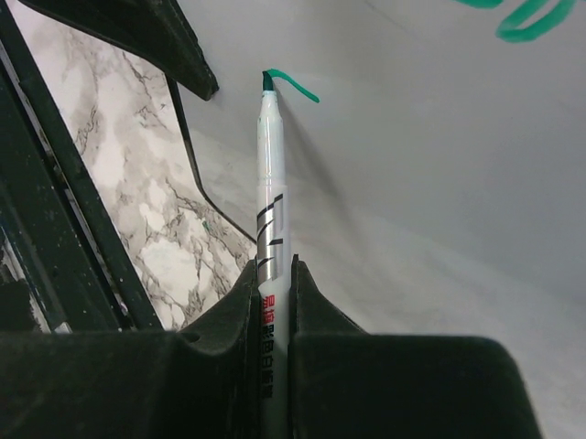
Quick one: depth of the surface at (25, 67)?
0.315 m
Quick one: depth of the surface at (23, 416)?
0.029 m
Quick one: depth of the surface at (93, 294)?
0.306 m
